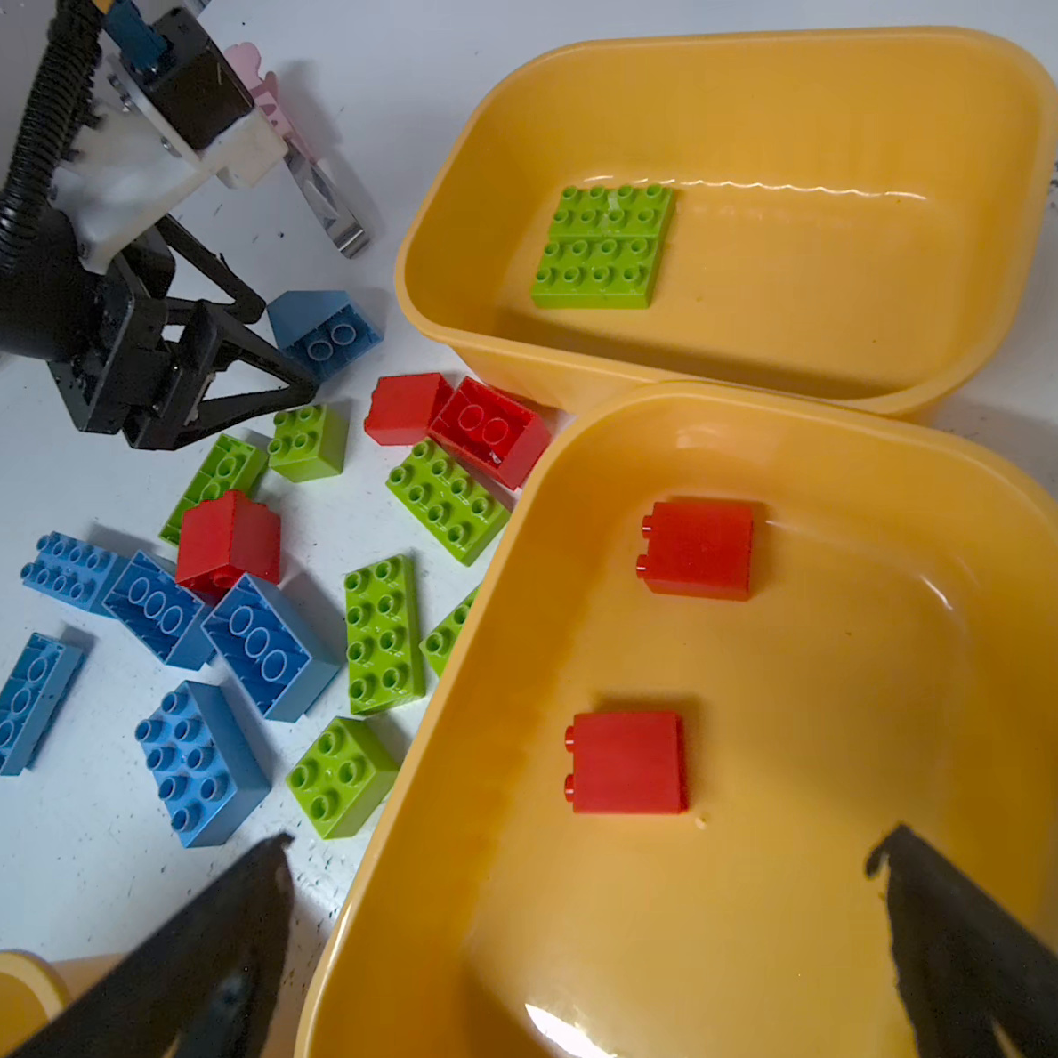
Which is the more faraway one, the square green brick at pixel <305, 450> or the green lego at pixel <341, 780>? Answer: the square green brick
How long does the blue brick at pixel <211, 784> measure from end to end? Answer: 6.7 cm
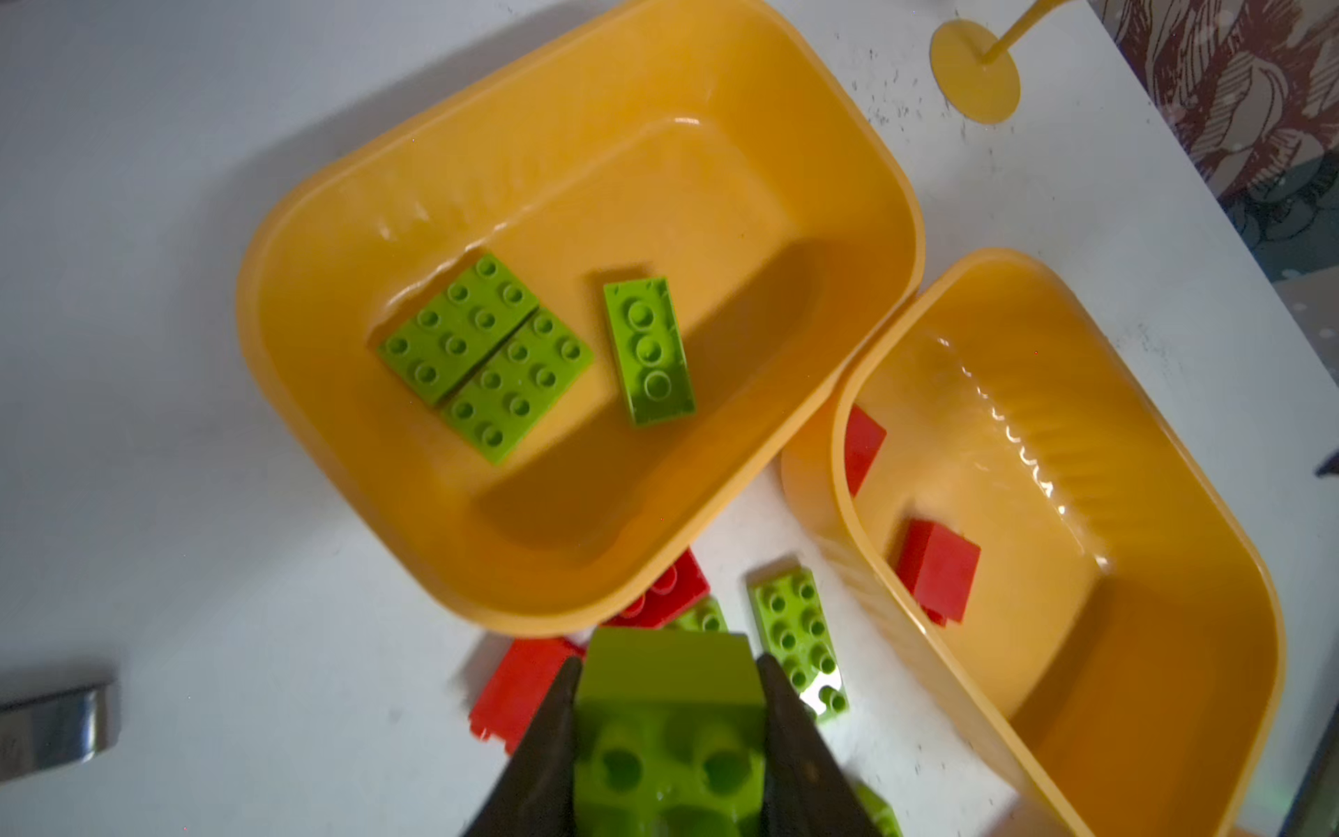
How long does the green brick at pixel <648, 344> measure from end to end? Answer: 6.5 cm
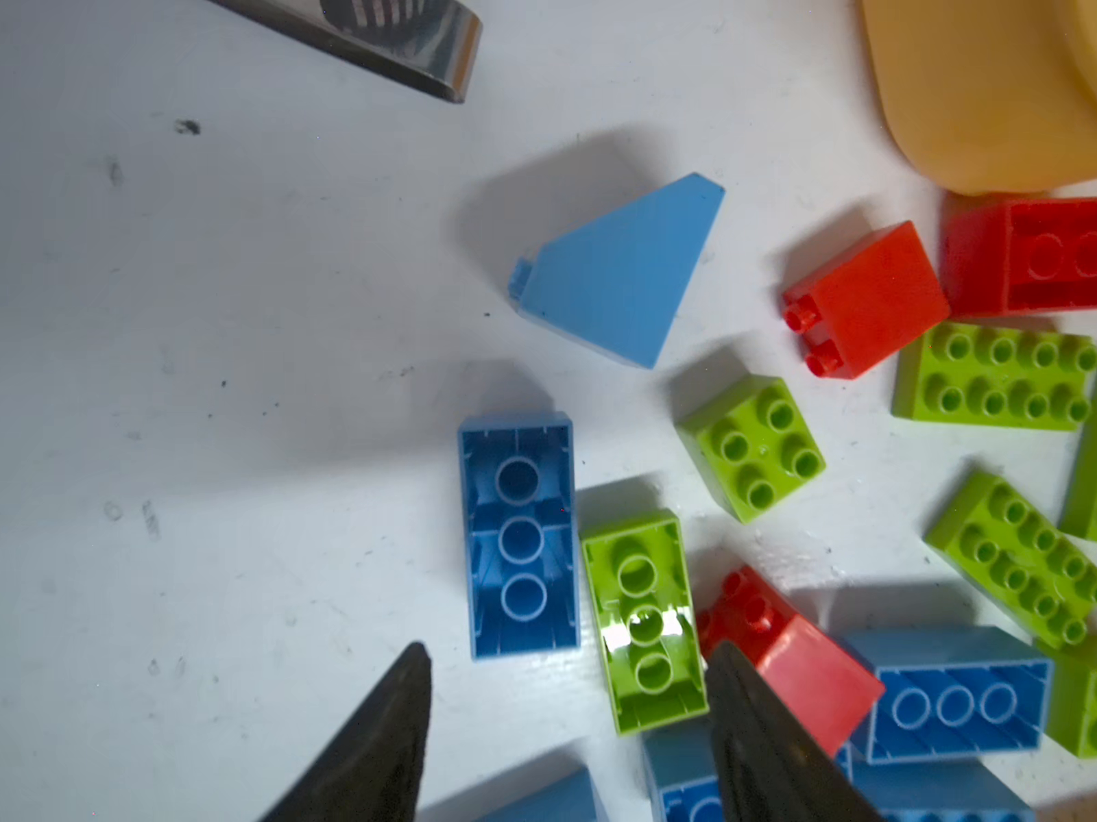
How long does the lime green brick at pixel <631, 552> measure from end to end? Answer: 6.8 cm
